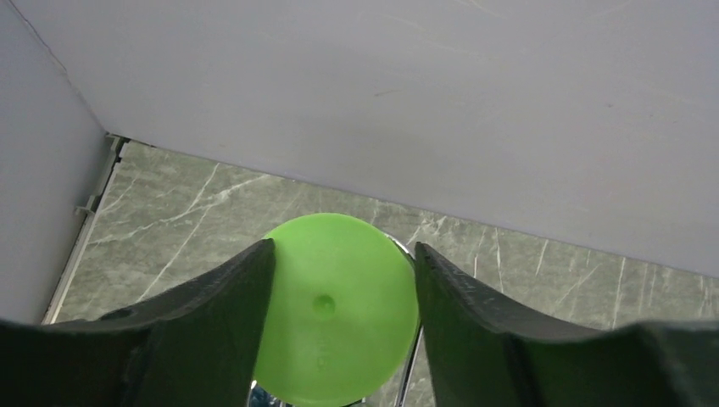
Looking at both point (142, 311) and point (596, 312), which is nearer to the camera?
point (142, 311)

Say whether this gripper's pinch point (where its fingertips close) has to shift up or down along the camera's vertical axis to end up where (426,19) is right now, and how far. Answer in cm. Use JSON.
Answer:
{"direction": "up", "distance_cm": 14.8}

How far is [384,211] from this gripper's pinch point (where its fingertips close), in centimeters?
38.4

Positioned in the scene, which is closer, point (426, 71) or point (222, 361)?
point (222, 361)

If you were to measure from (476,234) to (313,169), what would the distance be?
0.265m

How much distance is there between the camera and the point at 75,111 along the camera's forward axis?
0.415 m

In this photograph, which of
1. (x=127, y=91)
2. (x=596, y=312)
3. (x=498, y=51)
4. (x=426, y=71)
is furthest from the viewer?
(x=596, y=312)

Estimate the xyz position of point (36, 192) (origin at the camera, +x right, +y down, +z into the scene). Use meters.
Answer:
(-0.338, -0.014, 0.379)

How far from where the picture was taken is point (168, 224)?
1.498 feet

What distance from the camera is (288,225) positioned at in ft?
0.499

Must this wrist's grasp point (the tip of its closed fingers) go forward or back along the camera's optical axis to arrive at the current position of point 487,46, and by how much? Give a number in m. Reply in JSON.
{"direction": "forward", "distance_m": 0.118}

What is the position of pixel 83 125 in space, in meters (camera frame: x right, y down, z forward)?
(-0.330, -0.096, 0.435)

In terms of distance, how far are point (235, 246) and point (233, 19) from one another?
27.8cm

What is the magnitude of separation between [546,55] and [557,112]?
70mm

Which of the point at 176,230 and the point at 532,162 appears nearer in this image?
the point at 532,162

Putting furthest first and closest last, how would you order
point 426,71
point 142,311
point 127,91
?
1. point 127,91
2. point 426,71
3. point 142,311

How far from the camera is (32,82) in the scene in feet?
1.128

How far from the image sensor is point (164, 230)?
45.4 centimetres

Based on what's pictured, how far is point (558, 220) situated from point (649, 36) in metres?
0.321

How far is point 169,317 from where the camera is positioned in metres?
0.072

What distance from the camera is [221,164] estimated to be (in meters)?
0.496

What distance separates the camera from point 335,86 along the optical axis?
33.4cm

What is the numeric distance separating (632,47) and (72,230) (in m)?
0.600

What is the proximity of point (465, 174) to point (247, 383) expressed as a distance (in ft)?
1.232

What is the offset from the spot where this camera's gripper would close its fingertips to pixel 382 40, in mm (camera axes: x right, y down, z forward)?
(25, -144, 129)

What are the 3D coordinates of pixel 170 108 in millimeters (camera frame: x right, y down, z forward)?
(-210, -108, 406)

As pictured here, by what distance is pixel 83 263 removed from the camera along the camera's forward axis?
0.423 meters
